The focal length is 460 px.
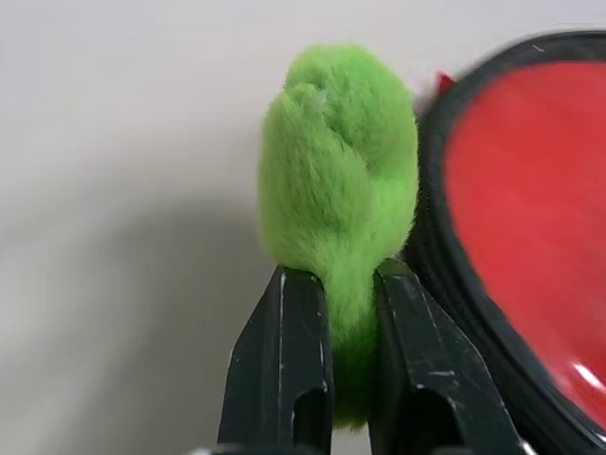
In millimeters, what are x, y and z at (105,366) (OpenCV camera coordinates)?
(-53, 37, 120)

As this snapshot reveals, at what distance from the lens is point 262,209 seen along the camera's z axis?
86 millimetres

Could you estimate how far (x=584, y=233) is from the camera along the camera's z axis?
0.14m

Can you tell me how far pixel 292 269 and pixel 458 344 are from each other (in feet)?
0.10

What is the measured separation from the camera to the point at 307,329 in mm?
67

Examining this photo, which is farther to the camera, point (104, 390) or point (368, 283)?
point (104, 390)

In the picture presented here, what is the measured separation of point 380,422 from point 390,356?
0.038ft

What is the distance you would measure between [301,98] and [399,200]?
0.086ft

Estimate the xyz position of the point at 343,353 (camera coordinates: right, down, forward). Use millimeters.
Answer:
(7, 21, 74)

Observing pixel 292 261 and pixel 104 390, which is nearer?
pixel 292 261

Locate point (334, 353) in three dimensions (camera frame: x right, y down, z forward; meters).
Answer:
(0.005, 0.021, 0.074)

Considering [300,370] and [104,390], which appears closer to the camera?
[300,370]

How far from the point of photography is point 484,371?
2.58 inches

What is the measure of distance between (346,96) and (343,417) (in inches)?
2.15

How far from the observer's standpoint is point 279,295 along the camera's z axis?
0.245 feet

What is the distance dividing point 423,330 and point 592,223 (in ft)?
0.32

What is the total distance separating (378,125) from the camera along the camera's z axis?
7.9 centimetres

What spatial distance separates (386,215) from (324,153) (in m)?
0.02

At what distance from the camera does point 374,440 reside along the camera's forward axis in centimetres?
7.4

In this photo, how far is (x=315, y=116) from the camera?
0.248ft

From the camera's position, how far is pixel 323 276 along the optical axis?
0.08 meters
